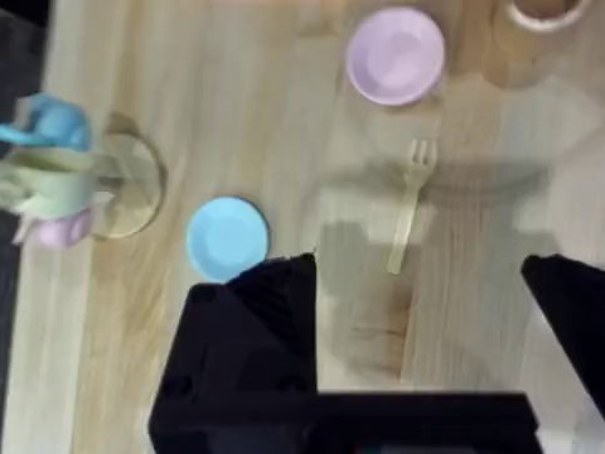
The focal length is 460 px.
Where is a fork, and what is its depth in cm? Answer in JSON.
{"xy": [422, 153], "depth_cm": 38.1}
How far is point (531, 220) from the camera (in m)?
0.36
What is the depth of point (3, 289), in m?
1.59
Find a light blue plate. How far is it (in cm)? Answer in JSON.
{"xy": [226, 232], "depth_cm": 42.4}
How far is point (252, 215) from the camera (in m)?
0.41
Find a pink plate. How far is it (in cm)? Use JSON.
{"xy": [393, 63], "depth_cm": 38.3}
